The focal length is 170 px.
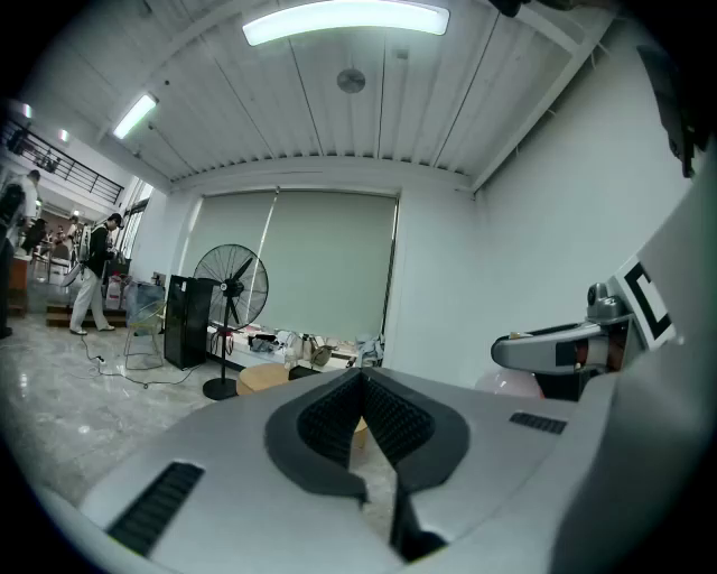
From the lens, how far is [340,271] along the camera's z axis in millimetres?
1998

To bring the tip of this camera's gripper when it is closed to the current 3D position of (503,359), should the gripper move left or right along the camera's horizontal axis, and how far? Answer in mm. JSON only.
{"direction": "right", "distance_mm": 129}

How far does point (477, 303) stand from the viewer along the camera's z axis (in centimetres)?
171.5

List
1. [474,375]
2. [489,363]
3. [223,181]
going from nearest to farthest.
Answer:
[489,363] < [474,375] < [223,181]

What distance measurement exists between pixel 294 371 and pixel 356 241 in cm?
155.7

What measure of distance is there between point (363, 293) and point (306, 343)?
851 millimetres

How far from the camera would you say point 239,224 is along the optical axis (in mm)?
2079

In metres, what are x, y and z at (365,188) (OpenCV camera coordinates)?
(0.074, -1.296, 2.032)

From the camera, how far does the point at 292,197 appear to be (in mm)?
2096

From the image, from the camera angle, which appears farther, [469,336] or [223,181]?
[223,181]

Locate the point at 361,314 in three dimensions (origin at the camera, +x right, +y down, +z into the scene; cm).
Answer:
(1.4, 31.4, 196.3)

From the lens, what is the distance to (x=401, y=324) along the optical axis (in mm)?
1701

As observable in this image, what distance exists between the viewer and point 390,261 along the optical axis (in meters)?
2.01

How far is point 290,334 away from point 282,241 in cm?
117.4

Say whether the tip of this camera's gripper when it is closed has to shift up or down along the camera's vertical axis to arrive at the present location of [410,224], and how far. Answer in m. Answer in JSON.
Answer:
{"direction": "up", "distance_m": 0.770}

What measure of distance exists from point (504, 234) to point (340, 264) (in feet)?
6.13

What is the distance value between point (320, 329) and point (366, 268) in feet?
2.96

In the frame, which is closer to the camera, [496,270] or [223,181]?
[496,270]

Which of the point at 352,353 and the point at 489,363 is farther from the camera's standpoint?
the point at 352,353

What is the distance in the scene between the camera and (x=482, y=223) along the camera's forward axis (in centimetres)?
176.2

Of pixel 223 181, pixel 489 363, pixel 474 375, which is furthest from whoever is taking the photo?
pixel 223 181

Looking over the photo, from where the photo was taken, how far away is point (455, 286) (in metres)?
1.74

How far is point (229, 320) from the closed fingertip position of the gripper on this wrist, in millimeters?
1725

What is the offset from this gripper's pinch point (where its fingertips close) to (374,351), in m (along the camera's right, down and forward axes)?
(0.136, 0.574, 1.492)

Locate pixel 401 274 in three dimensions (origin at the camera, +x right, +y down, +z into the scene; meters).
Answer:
(0.439, -0.144, 1.757)

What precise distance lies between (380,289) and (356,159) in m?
1.67

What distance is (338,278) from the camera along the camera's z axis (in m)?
1.99
